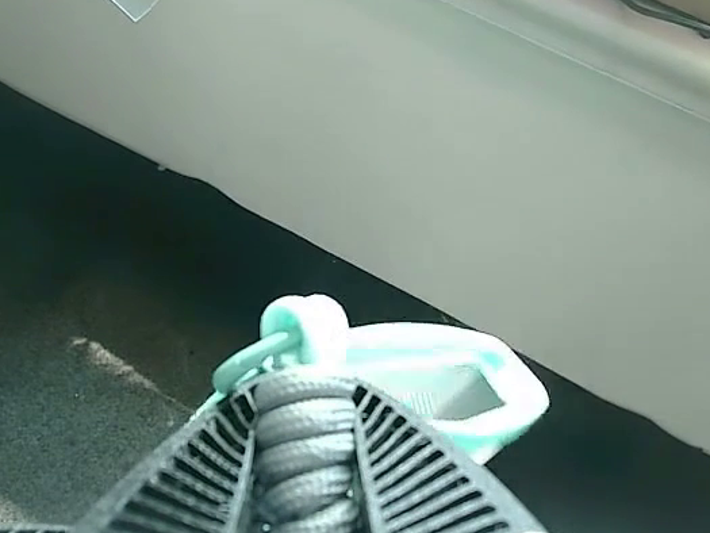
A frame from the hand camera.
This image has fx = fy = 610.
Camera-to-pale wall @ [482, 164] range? 406mm
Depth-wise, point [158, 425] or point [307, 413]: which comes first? point [307, 413]
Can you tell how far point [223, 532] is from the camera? 86mm
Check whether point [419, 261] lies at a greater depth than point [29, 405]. yes
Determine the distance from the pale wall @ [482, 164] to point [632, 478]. 261mm
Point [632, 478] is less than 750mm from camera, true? yes
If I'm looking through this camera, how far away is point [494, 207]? 423mm
